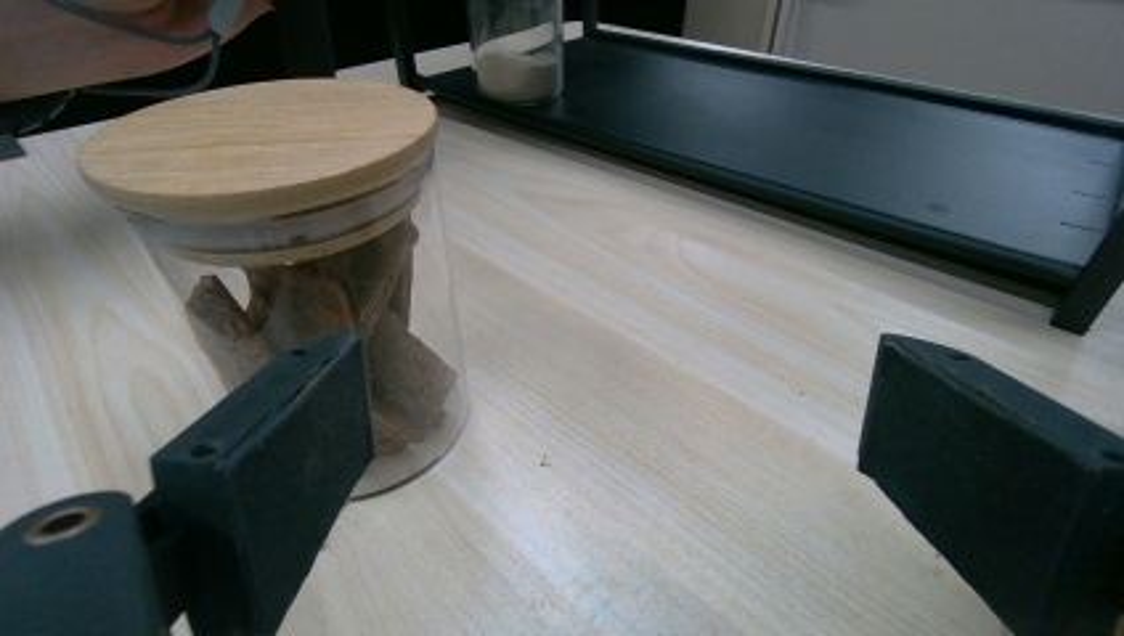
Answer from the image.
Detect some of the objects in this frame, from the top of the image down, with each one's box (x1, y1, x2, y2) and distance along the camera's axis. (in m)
- black metal rack: [390, 0, 1124, 334], 0.263 m
- glass jar: [469, 0, 562, 106], 0.343 m
- glass jar: [80, 80, 467, 496], 0.097 m

